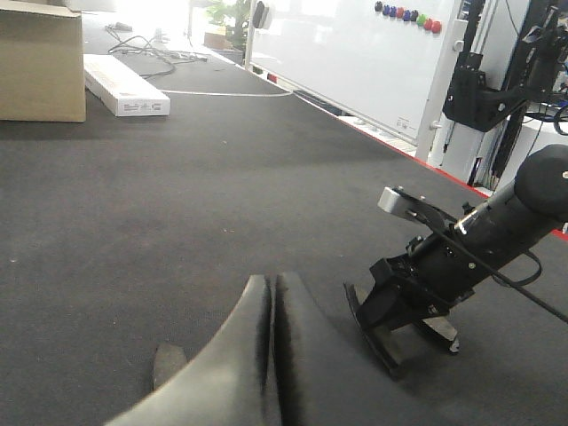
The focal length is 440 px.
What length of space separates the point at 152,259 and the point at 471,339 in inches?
16.05

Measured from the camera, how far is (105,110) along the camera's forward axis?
1131 mm

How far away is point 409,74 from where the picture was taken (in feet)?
3.920

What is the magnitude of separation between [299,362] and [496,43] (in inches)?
68.08

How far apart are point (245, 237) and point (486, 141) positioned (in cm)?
134.0

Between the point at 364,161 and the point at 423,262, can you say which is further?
the point at 364,161

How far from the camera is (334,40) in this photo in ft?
4.896

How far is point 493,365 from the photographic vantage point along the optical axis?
49.1 cm

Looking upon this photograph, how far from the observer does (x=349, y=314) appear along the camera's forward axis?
0.530 metres

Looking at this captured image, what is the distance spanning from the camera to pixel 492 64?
1.550 m

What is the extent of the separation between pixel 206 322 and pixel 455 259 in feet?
0.879

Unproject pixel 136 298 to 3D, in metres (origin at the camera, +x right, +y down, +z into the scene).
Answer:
(-0.156, 0.119, 0.502)

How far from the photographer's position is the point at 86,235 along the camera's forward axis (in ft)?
1.984

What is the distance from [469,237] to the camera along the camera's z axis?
1.341 feet

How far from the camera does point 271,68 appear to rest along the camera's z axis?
1.907 metres

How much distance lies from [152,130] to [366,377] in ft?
3.401

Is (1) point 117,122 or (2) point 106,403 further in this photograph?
(1) point 117,122

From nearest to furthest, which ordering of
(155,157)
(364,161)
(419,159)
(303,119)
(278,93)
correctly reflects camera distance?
(155,157)
(364,161)
(419,159)
(303,119)
(278,93)

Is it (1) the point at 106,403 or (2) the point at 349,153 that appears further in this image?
(2) the point at 349,153

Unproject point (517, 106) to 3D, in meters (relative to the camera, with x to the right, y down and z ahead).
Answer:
(0.809, -0.292, 1.456)

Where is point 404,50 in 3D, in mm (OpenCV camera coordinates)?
(360, -396, 1207)

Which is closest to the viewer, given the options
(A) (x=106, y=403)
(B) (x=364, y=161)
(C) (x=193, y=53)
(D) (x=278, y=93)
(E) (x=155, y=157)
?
(A) (x=106, y=403)

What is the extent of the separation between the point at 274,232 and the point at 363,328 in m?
0.240
